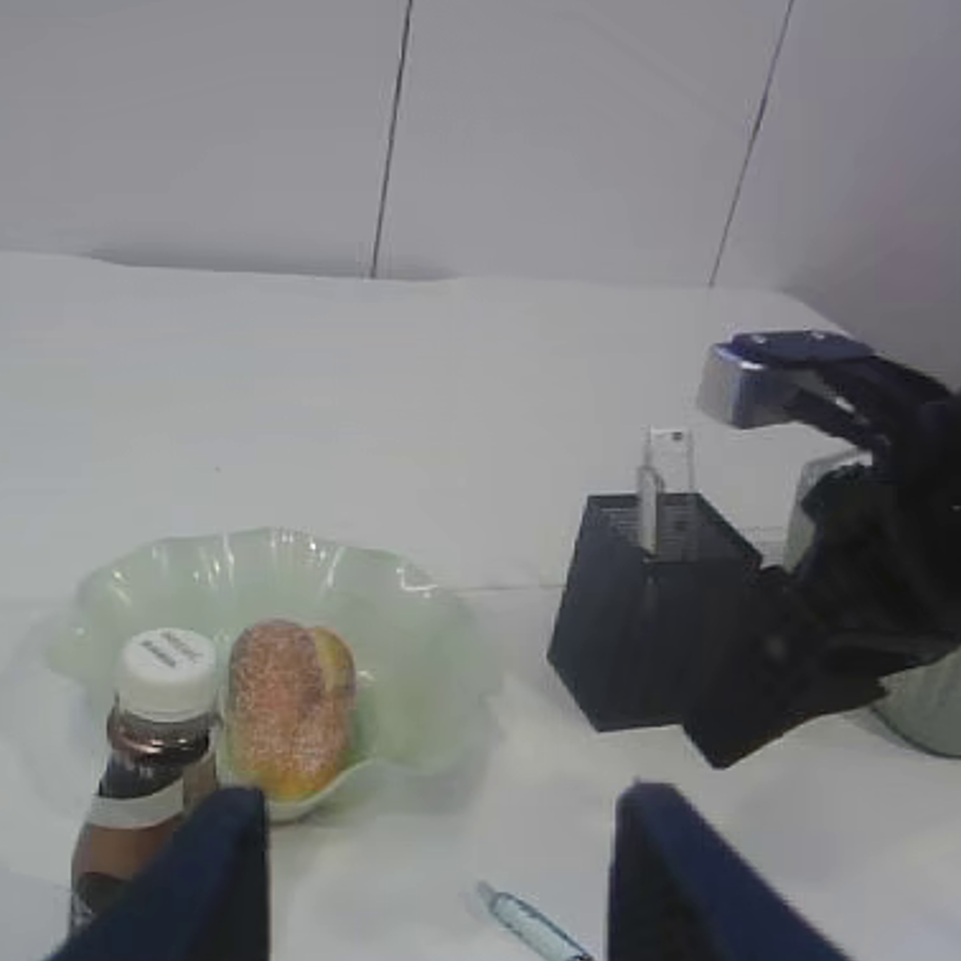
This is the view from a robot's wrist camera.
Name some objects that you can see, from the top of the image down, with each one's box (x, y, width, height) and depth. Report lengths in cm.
black box: [549, 493, 211, 237]; 65.1 cm
pale green bowl: [46, 529, 455, 292]; 65.9 cm
brown bread roll: [226, 620, 130, 181]; 57.6 cm
brown bottle: [69, 628, 150, 305]; 40.4 cm

